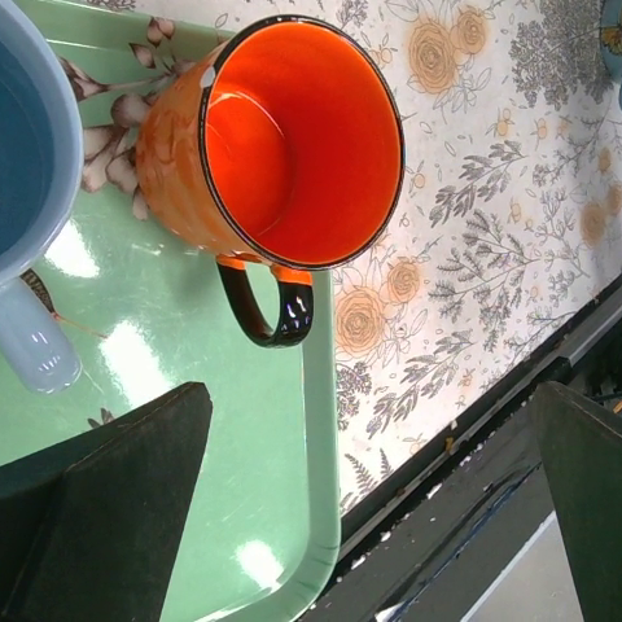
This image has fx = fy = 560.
Q: Would lining up on the orange mug near (271, 156) mean heading right? Answer yes or no.
A: no
Q: If I wanted my jaws lined up with the handle near (14, 318), how far would I slide sideways (cm)? Just the number. Use signs: + is left.
A: 10.3
Q: How far in front of the tool tip does the handle near (14, 318) sit along the approach axis, ignoring sideways offset (cm)? Just the number.
A: 2.0
Q: How far should I advance the hand so its fingertips are level with the orange mug near (271, 156) (cm)? Just the number.
A: 15.8
